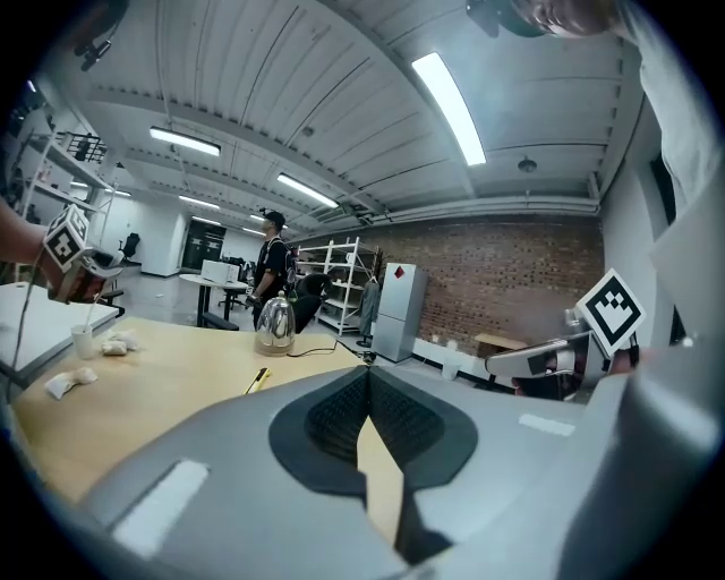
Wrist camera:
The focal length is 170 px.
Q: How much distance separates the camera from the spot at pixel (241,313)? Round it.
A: about 3.1 m
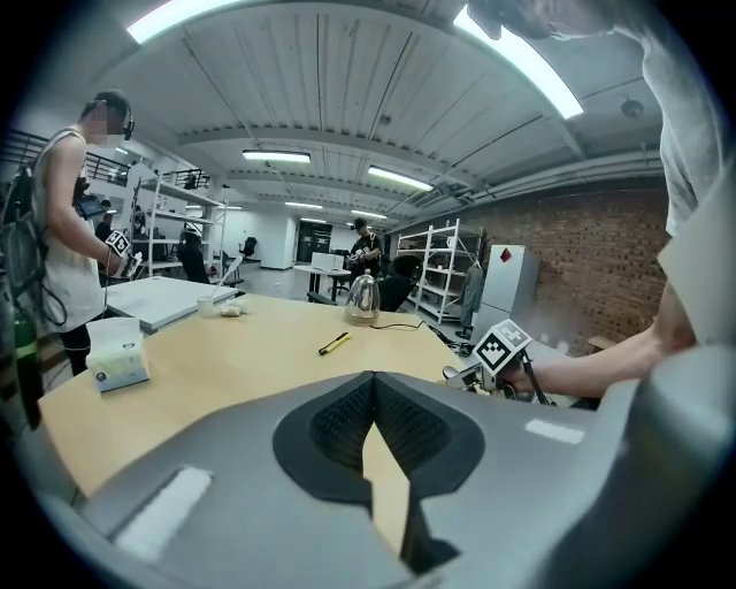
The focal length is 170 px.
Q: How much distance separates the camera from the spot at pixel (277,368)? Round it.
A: about 0.4 m
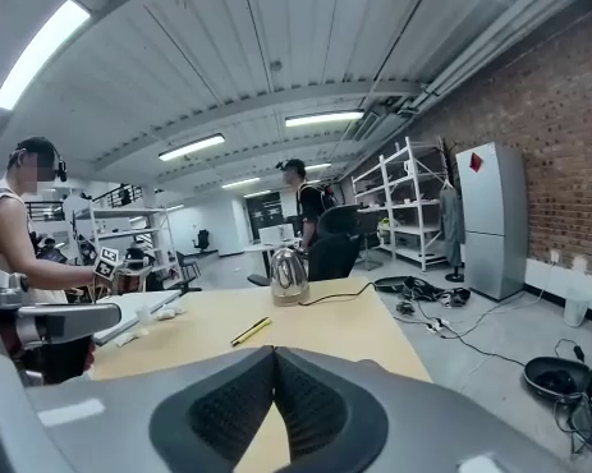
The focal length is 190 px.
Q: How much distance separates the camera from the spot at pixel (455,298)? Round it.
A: about 1.6 m
